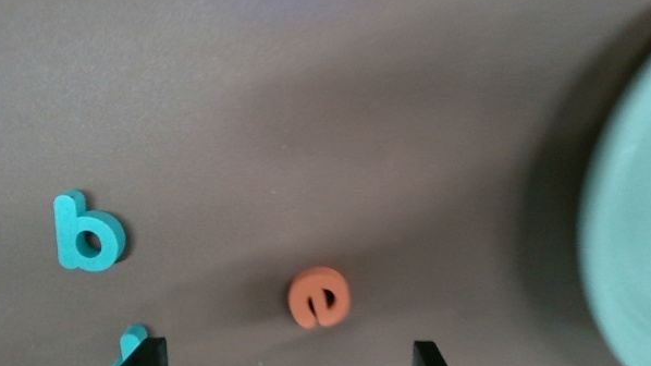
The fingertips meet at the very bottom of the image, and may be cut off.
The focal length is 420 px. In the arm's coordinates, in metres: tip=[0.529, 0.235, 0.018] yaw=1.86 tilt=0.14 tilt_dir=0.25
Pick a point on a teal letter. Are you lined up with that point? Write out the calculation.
Teal letter: pixel (75, 221)
Spot straight below the gripper: (296, 322)
Offset right in the picture ≈ -0.087 m
Offset up in the picture ≈ 0.048 m
Picture right, in the arm's axes = (cos(yaw), sin(yaw)) = (cos(1.86), sin(1.86)) = (-0.285, 0.958)
Picture up, in the arm's axes = (-sin(yaw), cos(yaw)) = (-0.958, -0.285)
Move = offset right × picture right + offset up × picture up = -0.087 × (-0.285, 0.958) + 0.048 × (-0.958, -0.285) = (-0.021, -0.097) m
New position = tip + move = (0.529, 0.235) + (-0.021, -0.097) = (0.508, 0.138) m
Distance to move = √((-0.021)² + (-0.097)²) = 0.099 m
Lined up (within 0.02 m)? 0.099 ≥ 0.02, so no
